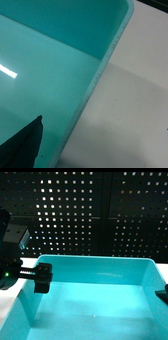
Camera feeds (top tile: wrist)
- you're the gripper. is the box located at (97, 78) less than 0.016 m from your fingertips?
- no
